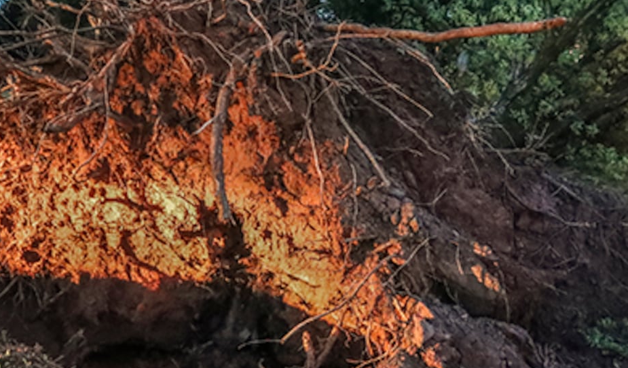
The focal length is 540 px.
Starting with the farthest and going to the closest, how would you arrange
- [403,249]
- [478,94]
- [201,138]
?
[478,94] > [201,138] > [403,249]

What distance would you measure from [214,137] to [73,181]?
52.7 inches

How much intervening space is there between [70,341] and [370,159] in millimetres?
2101

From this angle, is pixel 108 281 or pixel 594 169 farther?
pixel 594 169

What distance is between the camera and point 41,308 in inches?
153

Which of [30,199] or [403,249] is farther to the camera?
[30,199]

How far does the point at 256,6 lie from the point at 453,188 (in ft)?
5.90

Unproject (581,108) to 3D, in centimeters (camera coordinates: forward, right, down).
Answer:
(831, 446, -126)

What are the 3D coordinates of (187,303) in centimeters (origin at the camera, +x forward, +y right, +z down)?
(366, -78, 77)

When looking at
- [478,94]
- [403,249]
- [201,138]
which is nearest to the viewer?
[403,249]

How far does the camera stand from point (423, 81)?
4025mm

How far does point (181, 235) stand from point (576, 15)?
642 cm

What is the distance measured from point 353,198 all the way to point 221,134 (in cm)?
81

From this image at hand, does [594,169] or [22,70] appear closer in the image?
[22,70]

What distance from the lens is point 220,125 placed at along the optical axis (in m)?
2.96

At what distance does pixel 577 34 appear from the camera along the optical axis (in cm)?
742

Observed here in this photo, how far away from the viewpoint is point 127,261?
3.77m

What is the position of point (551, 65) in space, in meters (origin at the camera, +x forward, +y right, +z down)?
(7.74, 3.67, -1.83)

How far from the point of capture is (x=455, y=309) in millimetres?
2925

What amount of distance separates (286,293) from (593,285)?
7.27ft

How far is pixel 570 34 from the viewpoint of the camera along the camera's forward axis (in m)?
7.23

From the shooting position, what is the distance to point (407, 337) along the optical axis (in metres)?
2.71

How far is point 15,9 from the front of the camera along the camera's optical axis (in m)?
8.12
